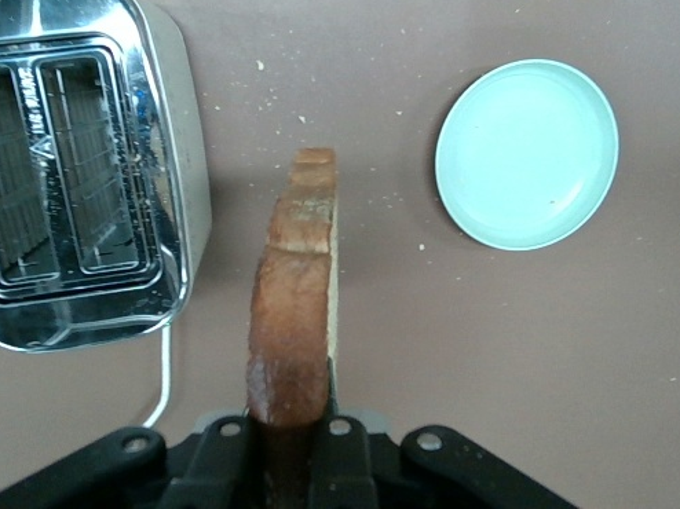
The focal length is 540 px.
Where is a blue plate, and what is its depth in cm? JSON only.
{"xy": [529, 141], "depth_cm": 55.9}
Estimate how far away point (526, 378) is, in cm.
62.6
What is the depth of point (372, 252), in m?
0.569
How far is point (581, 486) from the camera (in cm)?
67.0
